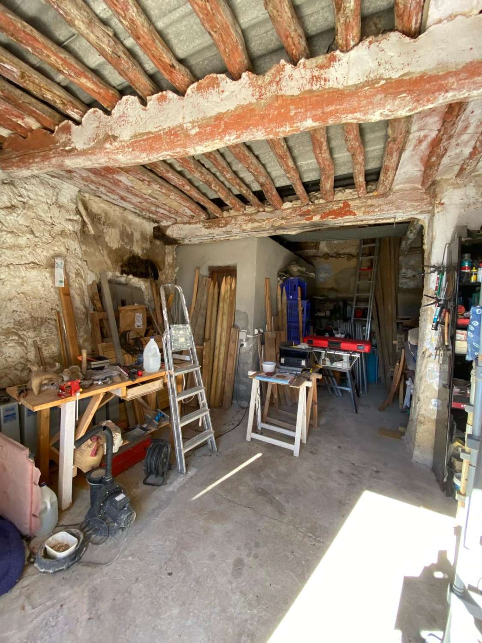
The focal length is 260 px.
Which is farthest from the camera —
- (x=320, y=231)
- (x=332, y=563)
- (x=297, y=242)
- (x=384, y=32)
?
(x=297, y=242)

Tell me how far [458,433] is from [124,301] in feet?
13.7

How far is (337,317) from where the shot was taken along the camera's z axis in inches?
246

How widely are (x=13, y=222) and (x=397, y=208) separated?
13.0 ft

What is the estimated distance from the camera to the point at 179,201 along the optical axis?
331cm

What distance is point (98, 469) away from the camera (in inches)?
81.0

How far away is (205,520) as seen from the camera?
79.7 inches

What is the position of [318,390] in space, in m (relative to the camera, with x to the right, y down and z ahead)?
(1.54, 1.36, 5.18)

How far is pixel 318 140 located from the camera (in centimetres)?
199

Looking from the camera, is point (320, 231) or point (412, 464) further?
point (320, 231)

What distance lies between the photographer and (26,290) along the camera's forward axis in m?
2.65

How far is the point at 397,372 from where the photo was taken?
430 centimetres

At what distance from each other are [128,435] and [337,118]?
334 cm

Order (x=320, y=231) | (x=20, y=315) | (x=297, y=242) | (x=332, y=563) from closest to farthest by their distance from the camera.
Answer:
(x=332, y=563)
(x=20, y=315)
(x=320, y=231)
(x=297, y=242)

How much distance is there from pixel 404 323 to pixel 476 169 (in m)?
3.21

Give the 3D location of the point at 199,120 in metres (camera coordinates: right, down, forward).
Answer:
(-0.27, -1.28, 1.66)

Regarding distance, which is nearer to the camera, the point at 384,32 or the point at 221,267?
the point at 384,32

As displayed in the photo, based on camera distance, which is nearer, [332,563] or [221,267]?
[332,563]

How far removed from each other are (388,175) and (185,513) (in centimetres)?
344

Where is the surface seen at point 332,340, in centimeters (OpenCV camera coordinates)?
(138, 29, 395)

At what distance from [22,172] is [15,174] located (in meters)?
0.14

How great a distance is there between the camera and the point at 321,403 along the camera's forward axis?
14.8 feet

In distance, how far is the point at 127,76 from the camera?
1588 mm
